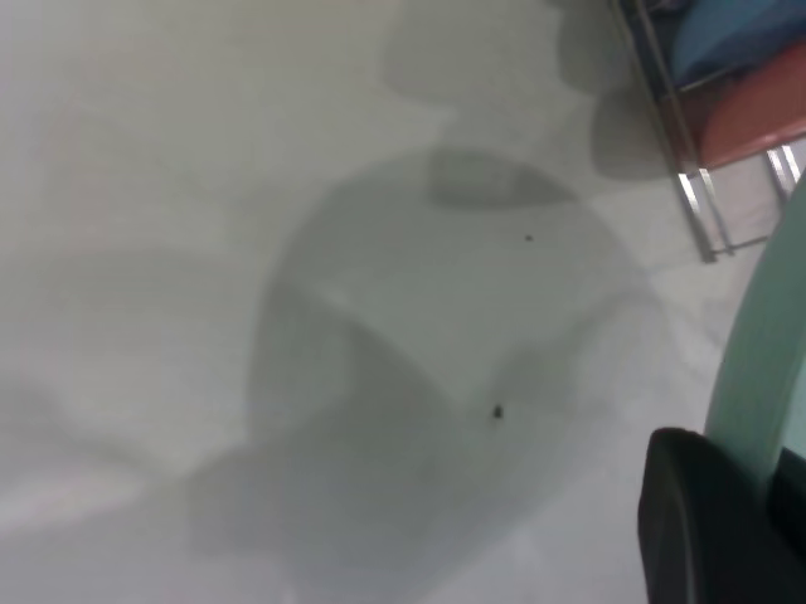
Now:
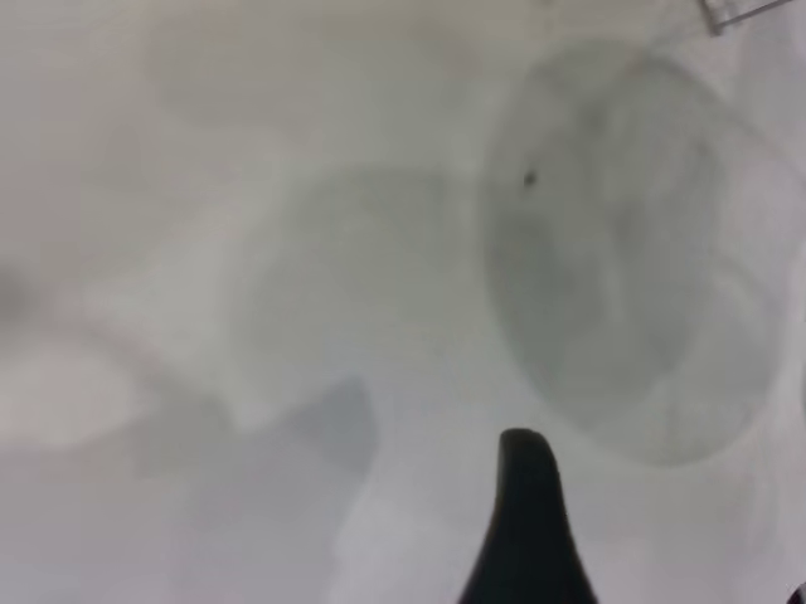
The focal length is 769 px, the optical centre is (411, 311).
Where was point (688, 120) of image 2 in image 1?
[675, 346]
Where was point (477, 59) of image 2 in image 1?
[449, 292]
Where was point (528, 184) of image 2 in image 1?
[496, 417]
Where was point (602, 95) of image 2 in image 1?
[581, 323]
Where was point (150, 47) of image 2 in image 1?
[108, 291]
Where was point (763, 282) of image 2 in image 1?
hidden
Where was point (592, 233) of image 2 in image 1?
[568, 464]
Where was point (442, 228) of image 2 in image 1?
[401, 461]
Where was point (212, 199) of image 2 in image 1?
[151, 437]
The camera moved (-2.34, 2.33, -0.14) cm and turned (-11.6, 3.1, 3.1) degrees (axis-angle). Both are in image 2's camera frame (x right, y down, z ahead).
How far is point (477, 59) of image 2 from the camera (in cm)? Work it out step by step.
Match in image 1: (449, 292)
Lens distortion: small
Without the rotation = (449, 292) rotated by (11.6, -3.1, -3.1) degrees = (402, 132)
Shift in x = 402 - 477 = -75 px
Pixels from centre = 402 - 411 = -9 px
Depth = (focal length * move right - pixels from centre * move ahead) / shift = (769 * (-2.34) - (-9) * (-0.14)) / (-75) = (-1799.46 - 1.26) / (-75) = -1800.72 / (-75) = 24.0 cm
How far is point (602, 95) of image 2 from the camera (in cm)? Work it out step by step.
Match in image 1: (581, 323)
Lens distortion: small
Without the rotation = (581, 323) rotated by (11.6, -3.1, -3.1) degrees = (537, 158)
Shift in x = 537 - 602 = -65 px
Pixels from centre = 537 - 411 = 126 px
Depth = (focal length * move right - pixels from centre * move ahead) / shift = (769 * (-2.34) - 126 * (-0.14)) / (-65) = (-1799.46 - (-17.64)) / (-65) = -1781.82 / (-65) = 27.4 cm
